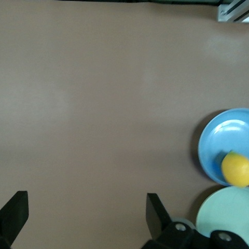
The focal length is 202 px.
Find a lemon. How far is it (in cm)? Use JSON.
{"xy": [237, 169], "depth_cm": 47.0}
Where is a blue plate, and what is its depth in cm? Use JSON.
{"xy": [223, 135], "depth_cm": 51.7}
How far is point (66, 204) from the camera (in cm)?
54.4
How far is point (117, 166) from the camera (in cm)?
53.5
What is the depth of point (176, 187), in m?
0.54
